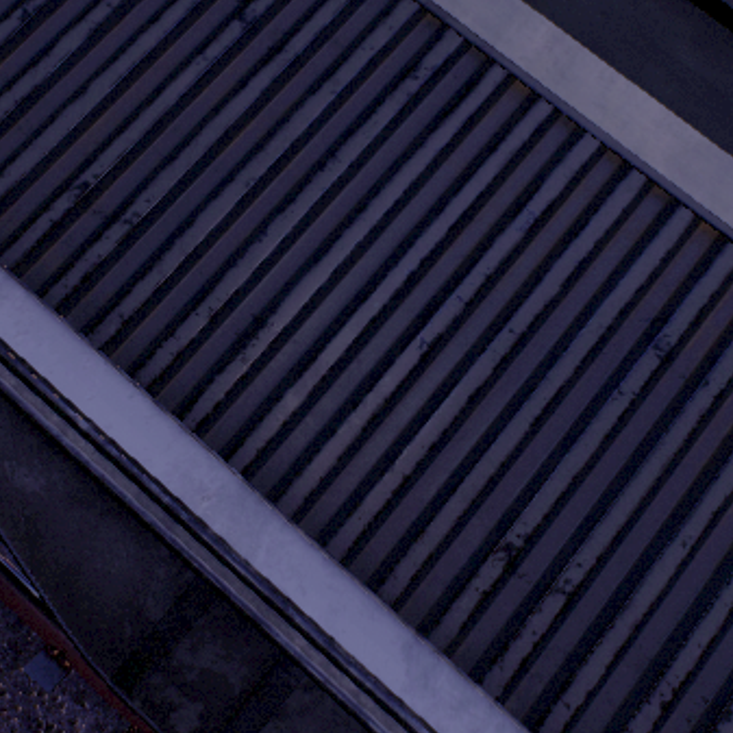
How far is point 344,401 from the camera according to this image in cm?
316

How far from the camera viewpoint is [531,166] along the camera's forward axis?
3.49m

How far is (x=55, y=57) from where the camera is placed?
10.3 feet

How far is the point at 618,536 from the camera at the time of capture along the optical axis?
128 inches

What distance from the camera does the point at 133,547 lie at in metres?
2.82

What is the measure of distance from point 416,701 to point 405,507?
2.47ft

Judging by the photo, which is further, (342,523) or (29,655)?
(29,655)

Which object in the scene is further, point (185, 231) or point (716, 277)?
point (716, 277)

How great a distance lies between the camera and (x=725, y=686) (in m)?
3.24

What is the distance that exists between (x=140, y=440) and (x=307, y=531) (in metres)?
0.83

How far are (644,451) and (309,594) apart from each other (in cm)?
163

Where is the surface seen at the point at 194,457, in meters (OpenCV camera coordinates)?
(-0.74, 0.39, 2.91)

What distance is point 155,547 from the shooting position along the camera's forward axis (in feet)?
9.28

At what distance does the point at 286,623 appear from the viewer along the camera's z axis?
108 inches

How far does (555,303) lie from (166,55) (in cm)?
223

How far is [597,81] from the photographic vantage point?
29.8ft

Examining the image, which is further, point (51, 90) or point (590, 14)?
point (590, 14)

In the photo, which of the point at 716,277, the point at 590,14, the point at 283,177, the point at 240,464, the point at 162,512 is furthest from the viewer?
the point at 590,14

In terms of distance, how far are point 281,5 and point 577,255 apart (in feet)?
6.24

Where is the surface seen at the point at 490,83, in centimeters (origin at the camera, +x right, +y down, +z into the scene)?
(59, -139, 349)

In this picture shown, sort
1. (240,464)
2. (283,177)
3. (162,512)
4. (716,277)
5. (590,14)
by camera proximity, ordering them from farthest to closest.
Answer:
(590,14) > (716,277) > (283,177) > (240,464) > (162,512)

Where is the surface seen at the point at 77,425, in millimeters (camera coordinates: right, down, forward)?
(-1186, 240, 2710)

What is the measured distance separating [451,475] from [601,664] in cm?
97
